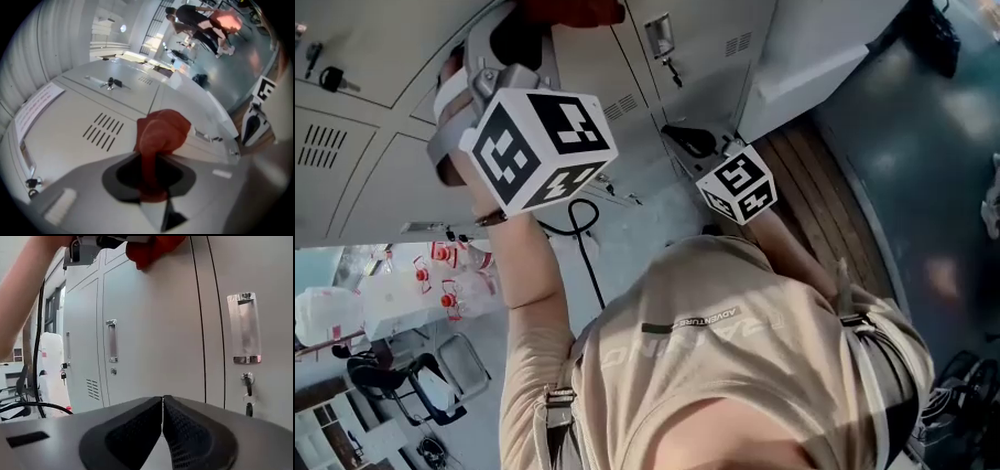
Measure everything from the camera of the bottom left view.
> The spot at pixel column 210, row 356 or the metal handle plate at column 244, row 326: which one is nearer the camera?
the metal handle plate at column 244, row 326
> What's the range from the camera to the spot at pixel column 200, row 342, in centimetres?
19.6 cm
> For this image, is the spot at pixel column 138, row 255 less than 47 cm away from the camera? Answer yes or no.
yes
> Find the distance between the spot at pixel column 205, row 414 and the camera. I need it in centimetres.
7.5 cm
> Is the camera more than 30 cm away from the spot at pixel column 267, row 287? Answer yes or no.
no
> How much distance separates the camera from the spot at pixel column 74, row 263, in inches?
7.8 in
